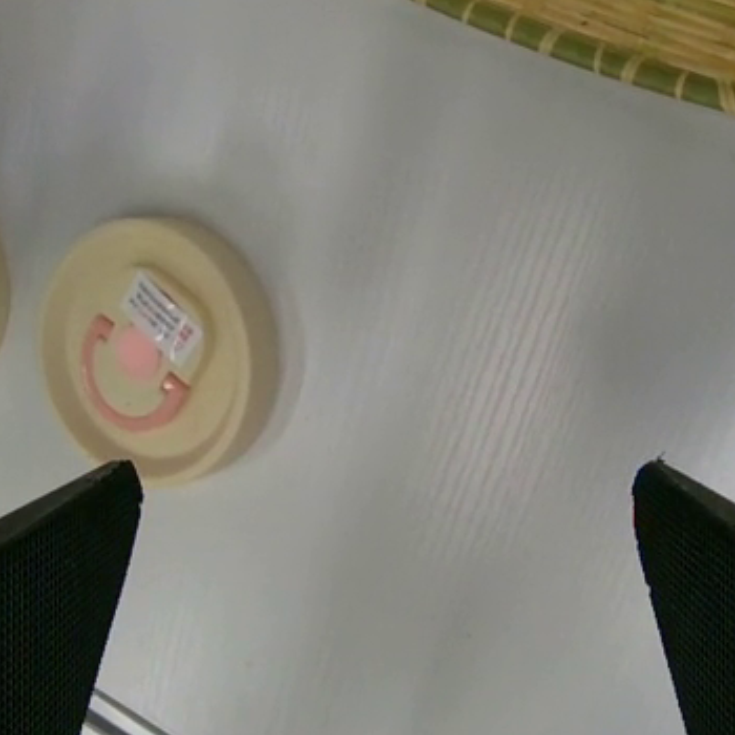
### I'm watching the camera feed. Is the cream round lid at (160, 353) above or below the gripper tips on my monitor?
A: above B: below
A

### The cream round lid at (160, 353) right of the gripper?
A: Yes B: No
B

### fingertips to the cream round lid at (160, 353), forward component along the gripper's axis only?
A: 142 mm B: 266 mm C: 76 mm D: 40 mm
A

